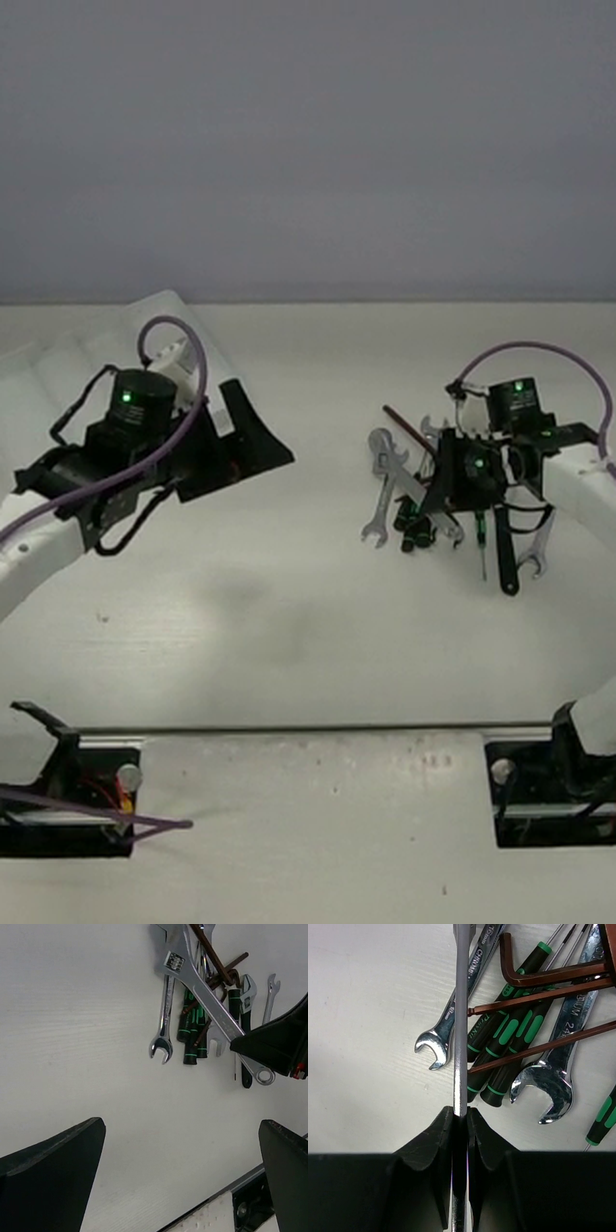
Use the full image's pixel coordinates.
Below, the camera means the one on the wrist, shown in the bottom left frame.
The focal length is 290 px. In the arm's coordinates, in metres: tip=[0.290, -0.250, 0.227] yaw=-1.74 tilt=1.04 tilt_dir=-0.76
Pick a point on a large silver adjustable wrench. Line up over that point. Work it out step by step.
Large silver adjustable wrench: at (195, 981)
Going straight down, the gripper lands at: (52, 1096)
Gap right in the image ≈ 0.152 m
Gap up in the image ≈ 0.134 m
Image right, in the arm's axes = (cos(yaw), sin(yaw)) = (cos(-1.74), sin(-1.74)) = (-0.168, -0.986)
Image up, in the arm's axes = (-sin(yaw), cos(yaw)) = (0.986, -0.168)
Move = gap right × image right + gap up × image up = 0.152 × (-0.168, -0.986) + 0.134 × (0.986, -0.168) = (0.107, -0.172) m
Target = tip + move = (0.290, -0.250) + (0.107, -0.172) = (0.397, -0.422) m
Length of the move = √(0.107² + (-0.172)²) = 0.203 m
Lined up already (within 0.02 m)? 0.203 ≥ 0.02, so no
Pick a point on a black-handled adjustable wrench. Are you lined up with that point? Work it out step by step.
Black-handled adjustable wrench: at (246, 995)
Going straight down, the gripper lands at: (52, 1096)
Gap right in the image ≈ 0.297 m
Gap up in the image ≈ 0.149 m
Image right, in the arm's axes = (cos(yaw), sin(yaw)) = (cos(-1.74), sin(-1.74)) = (-0.168, -0.986)
Image up, in the arm's axes = (-sin(yaw), cos(yaw)) = (0.986, -0.168)
Move = gap right × image right + gap up × image up = 0.297 × (-0.168, -0.986) + 0.149 × (0.986, -0.168) = (0.097, -0.318) m
Target = tip + move = (0.290, -0.250) + (0.097, -0.318) = (0.387, -0.568) m
Length of the move = √(0.097² + (-0.318)²) = 0.332 m
Lined up (within 0.02 m)? 0.332 ≥ 0.02, so no
